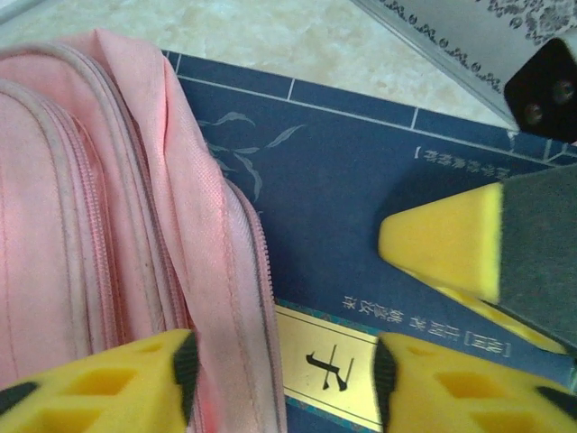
Question: Seen from the camera, which is farther off, the point at (489, 29) or the point at (202, 299)?
[A] the point at (202, 299)
[B] the point at (489, 29)
Answer: B

Question: Camera-to-point at (93, 322) range?
[A] 31 centimetres
[B] 11 centimetres
[C] 53 centimetres
[D] 18 centimetres
Answer: B

Question: How far away does the point at (474, 332) sit from the point where this was shot?
[A] 8 centimetres
[B] 12 centimetres
Answer: B

Question: Estimate the distance from the camera to the point at (196, 84).
[A] 31 centimetres
[B] 21 centimetres
[C] 14 centimetres
Answer: C

Question: Does the point at (482, 207) sit beyond the 20 centimetres mark from the camera?
[A] Yes
[B] No
Answer: B

Question: Compute the norm of the vector from the point at (202, 299) to the point at (418, 156).
[A] 9 centimetres
[B] 16 centimetres
Answer: A

Question: Estimate how far the point at (474, 332) lies from the point at (93, 322) in the physical scene.
[A] 26 centimetres
[B] 12 centimetres
Answer: B

